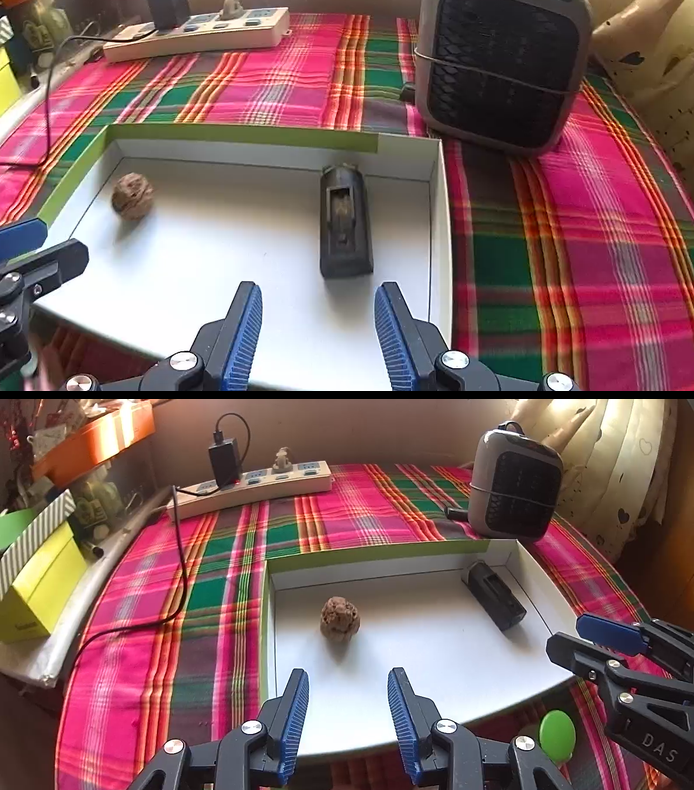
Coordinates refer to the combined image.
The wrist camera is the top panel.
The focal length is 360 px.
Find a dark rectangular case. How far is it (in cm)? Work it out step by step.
Location: (345, 226)
Endpoints: (320, 223), (369, 219)
Span in pixels = sqrt((369 - 320)^2 + (223 - 219)^2) = 49 px
True span ≈ 2.5 cm
Distance = focal length * true span / span in pixels = 360 * 2.5 / 49 = 18.4 cm
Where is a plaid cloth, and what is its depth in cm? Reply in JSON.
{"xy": [580, 277], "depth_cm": 16.8}
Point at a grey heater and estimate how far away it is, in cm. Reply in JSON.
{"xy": [502, 55], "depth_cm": 18.8}
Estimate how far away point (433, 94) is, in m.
0.23
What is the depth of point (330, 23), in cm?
42.2
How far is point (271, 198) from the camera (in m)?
0.22
